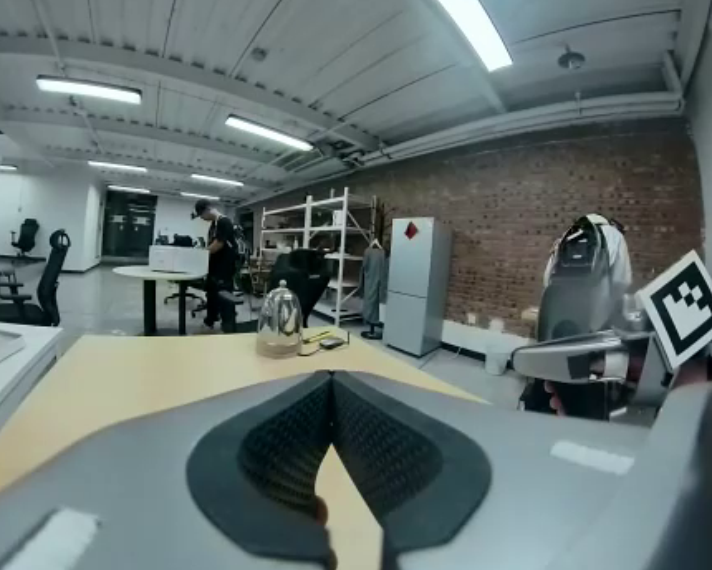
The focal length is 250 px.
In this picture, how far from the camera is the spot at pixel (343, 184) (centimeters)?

Around 417.7 cm.

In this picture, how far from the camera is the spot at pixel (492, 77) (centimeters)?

Around 180.3 cm.

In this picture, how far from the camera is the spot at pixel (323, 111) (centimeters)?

Around 269.2 cm.

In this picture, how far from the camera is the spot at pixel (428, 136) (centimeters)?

Around 257.1 cm.

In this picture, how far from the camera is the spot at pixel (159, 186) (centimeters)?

Around 439.5 cm.

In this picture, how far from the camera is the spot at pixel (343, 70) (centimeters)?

Around 190.8 cm.

